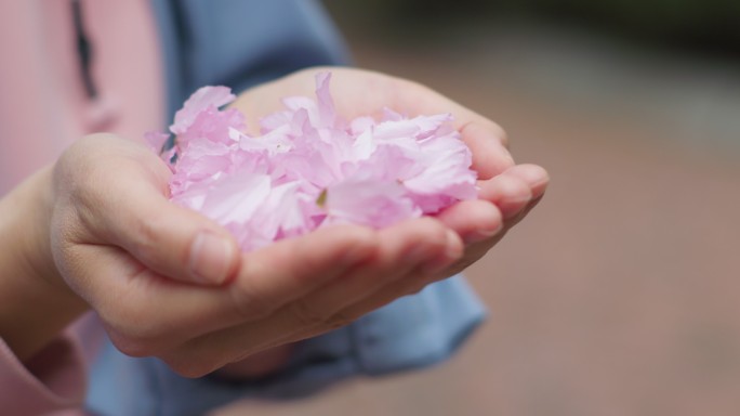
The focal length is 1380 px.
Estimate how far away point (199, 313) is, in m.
0.379
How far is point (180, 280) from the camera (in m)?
0.384
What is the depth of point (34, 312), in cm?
48.2
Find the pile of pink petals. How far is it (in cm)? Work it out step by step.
Location: (313, 167)
Edges: (163, 157), (475, 173)
Size in the image = √((475 - 163)² + (173 - 157)²) = 312 px
Real size ≈ 9.8 cm
Depth = focal length × real size / size in the image = 1380 × 9.8 / 312 = 43.3 cm
